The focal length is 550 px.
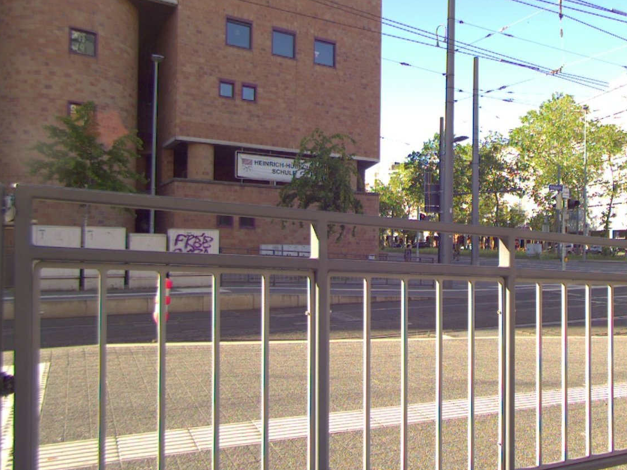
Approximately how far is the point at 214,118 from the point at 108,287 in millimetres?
18853

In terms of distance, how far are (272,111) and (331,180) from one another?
23.6 feet

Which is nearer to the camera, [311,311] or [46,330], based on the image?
[46,330]

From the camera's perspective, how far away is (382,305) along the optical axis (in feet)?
38.2

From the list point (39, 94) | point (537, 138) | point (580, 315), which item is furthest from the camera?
point (537, 138)

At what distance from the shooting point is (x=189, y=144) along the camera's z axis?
30.1 meters

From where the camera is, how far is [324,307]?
1146 cm

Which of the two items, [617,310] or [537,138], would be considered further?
[537,138]

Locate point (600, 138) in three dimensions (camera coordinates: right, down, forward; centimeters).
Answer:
(3135, -1020, 5650)

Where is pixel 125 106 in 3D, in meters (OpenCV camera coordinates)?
(-9.22, -6.18, 29.50)

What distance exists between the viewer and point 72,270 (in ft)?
42.8

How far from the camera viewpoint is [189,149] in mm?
30133

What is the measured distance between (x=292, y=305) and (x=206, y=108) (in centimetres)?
2038

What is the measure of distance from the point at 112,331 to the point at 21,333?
116cm

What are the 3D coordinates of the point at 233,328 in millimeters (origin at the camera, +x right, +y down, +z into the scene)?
(-1162, 1354, 8613)

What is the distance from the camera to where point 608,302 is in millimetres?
11780

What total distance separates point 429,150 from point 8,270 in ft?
198

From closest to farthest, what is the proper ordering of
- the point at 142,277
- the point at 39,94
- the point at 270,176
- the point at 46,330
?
the point at 46,330 → the point at 142,277 → the point at 39,94 → the point at 270,176

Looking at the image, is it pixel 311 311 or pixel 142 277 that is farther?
pixel 142 277

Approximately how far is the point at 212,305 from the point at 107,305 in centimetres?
184

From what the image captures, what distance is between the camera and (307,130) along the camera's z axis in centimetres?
3238

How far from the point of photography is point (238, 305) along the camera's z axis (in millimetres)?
11643

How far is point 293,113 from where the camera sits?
32.0 meters
